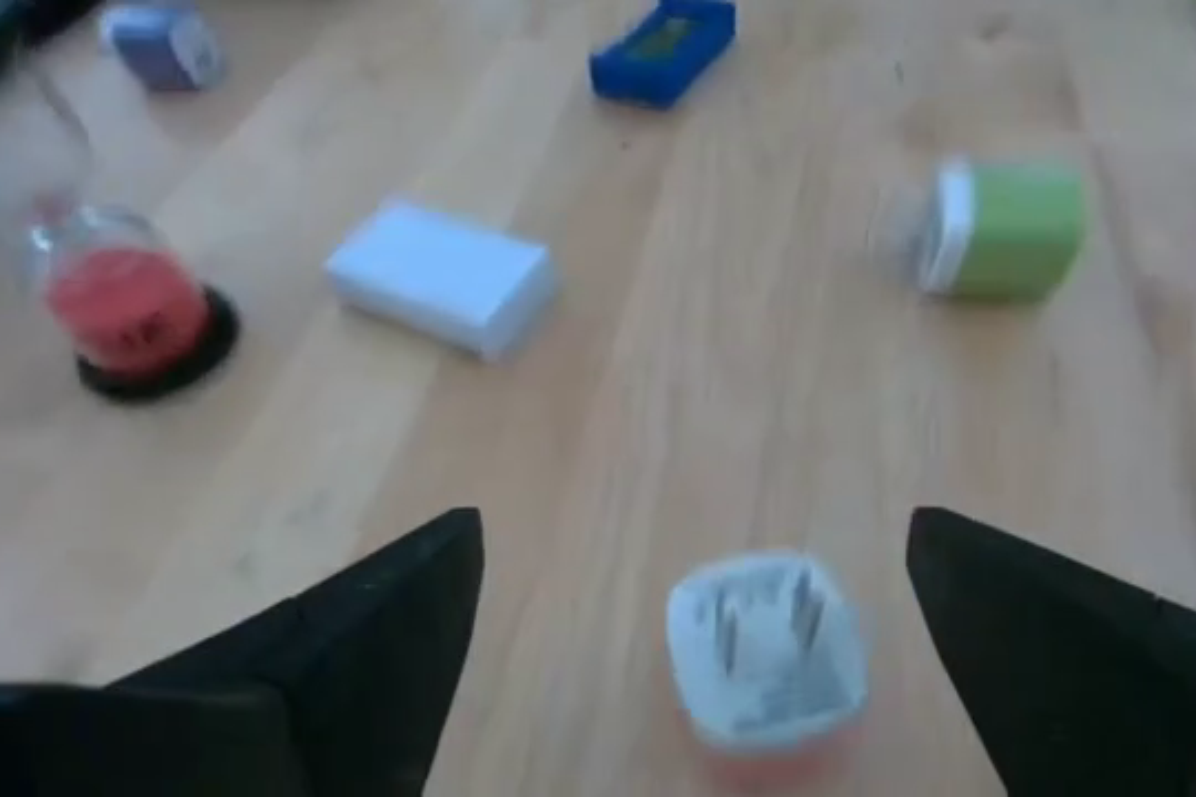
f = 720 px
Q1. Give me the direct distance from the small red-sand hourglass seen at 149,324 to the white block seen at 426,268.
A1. Around 3 inches.

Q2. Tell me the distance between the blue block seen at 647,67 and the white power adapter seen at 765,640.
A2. About 9 inches.

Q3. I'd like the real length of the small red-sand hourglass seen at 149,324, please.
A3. Maybe 2 inches.

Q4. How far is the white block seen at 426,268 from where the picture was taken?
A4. That's 8 inches.

